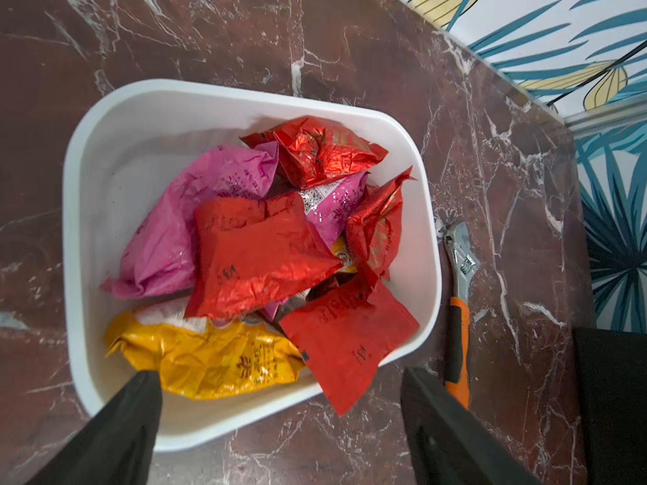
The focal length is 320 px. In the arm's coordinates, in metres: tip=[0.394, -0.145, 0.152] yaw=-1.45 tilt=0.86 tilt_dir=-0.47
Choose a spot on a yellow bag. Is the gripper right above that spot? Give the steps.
Yellow bag: at (210, 357)
Where the gripper would land: (192, 337)
Gap right in the picture ≈ 0.010 m
Gap up in the picture ≈ -0.010 m
Picture right, in the arm's axes = (cos(yaw), sin(yaw)) = (cos(-1.45), sin(-1.45)) = (0.121, -0.993)
Picture up, in the arm's axes = (-sin(yaw), cos(yaw)) = (0.993, 0.121)
Move = gap right × picture right + gap up × picture up = 0.010 × (0.121, -0.993) + (-0.010) × (0.993, 0.121) = (-0.009, -0.011) m
Goal = tip + move = (0.394, -0.145) + (-0.009, -0.011) = (0.385, -0.156) m
Distance to move = √((-0.009)² + (-0.011)²) = 0.014 m
Lined up (within 0.02 m)? 0.014 < 0.02, so yes
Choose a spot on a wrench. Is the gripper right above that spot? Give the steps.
Wrench: at (458, 302)
Where the gripper would land: (192, 337)
Gap right in the picture ≈ 0.301 m
Gap up in the picture ≈ 0.000 m
Picture right, in the arm's axes = (cos(yaw), sin(yaw)) = (cos(-1.45), sin(-1.45)) = (0.121, -0.993)
Picture up, in the arm's axes = (-sin(yaw), cos(yaw)) = (0.993, 0.121)
Move = gap right × picture right + gap up × picture up = 0.301 × (0.121, -0.993) + 0.000 × (0.993, 0.121) = (0.036, -0.299) m
Goal = tip + move = (0.394, -0.145) + (0.036, -0.299) = (0.430, -0.444) m
Distance to move = √(0.036² + (-0.299)²) = 0.301 m
Lined up (within 0.02 m)? 0.301 ≥ 0.02, so no
